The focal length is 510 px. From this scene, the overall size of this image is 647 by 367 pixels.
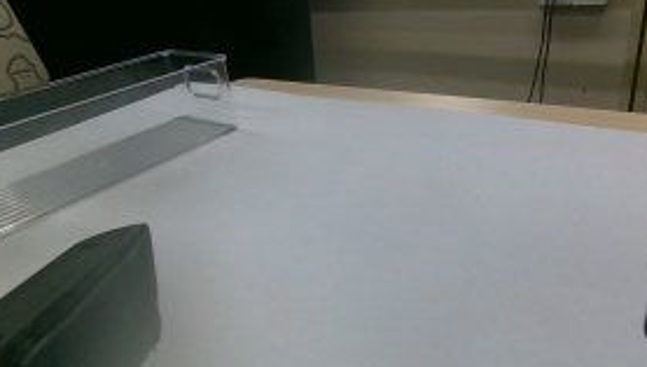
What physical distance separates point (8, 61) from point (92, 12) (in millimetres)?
947

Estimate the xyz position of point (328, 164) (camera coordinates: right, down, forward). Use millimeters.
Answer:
(5, -15, 414)

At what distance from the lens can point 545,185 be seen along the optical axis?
335 mm

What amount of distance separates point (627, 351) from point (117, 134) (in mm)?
385

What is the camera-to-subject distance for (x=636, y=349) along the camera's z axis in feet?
0.655

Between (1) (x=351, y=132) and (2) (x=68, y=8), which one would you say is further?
(2) (x=68, y=8)

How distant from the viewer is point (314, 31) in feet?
6.060

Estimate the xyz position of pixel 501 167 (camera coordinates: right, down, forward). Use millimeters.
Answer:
(131, -12, 368)

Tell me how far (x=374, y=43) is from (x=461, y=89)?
336mm

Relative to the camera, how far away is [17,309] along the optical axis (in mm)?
64

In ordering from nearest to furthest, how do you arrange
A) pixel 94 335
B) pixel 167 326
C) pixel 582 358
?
1. pixel 94 335
2. pixel 582 358
3. pixel 167 326

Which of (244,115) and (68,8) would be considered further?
(68,8)

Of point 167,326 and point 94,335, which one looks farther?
point 167,326

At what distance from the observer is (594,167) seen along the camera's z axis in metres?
0.348

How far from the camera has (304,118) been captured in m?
0.530

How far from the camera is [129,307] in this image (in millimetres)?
81

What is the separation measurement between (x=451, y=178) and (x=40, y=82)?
11.06 inches

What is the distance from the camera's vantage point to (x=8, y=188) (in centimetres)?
37.0

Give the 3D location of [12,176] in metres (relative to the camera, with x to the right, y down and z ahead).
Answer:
(-0.218, -0.005, 0.371)

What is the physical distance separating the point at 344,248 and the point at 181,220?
0.422 feet

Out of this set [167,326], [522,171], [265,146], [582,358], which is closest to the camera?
[582,358]

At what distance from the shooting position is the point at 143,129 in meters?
0.442

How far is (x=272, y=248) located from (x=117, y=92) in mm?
204
